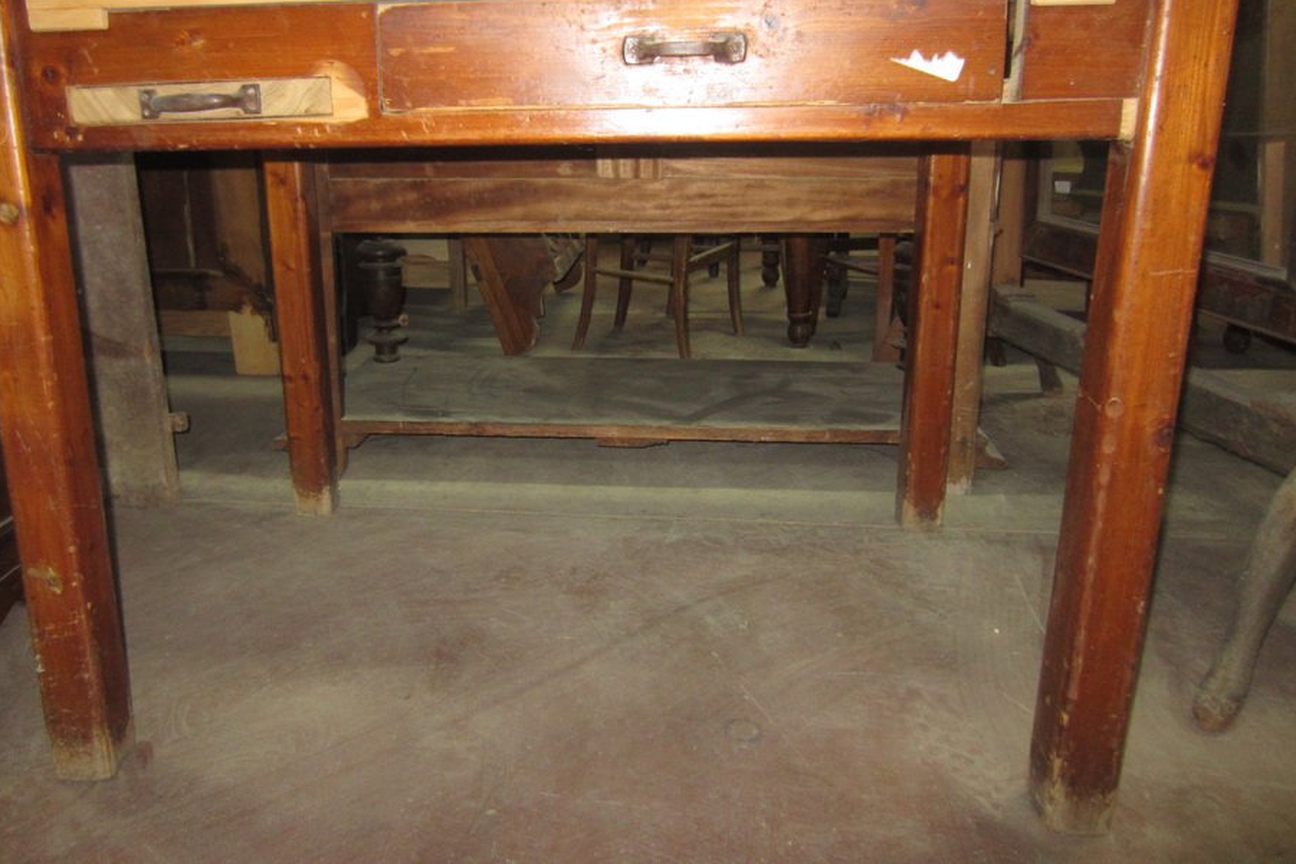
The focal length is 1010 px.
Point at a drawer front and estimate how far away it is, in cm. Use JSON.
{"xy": [696, 52], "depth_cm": 84.4}
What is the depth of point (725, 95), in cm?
85.7
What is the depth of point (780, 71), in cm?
84.9
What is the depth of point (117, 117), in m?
0.906
